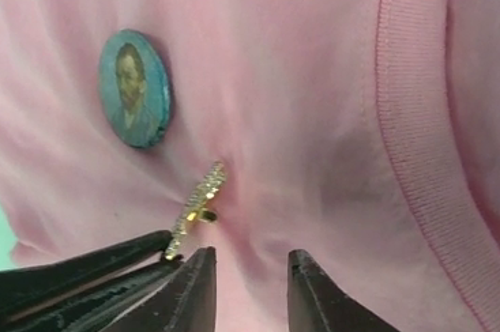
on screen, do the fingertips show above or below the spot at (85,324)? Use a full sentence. The fingertips appear above the spot at (85,324) in the picture.
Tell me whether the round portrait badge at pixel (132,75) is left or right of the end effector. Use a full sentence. The round portrait badge at pixel (132,75) is positioned to the gripper's left.
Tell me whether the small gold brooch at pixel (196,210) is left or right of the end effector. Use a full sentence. The small gold brooch at pixel (196,210) is positioned to the gripper's left.
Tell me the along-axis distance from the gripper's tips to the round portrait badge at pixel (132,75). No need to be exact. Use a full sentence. The gripper's remaining advance to be level with the round portrait badge at pixel (132,75) is 8 cm.
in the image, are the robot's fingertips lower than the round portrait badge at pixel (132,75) Yep.
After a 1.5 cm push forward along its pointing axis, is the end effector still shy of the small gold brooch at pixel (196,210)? Yep.
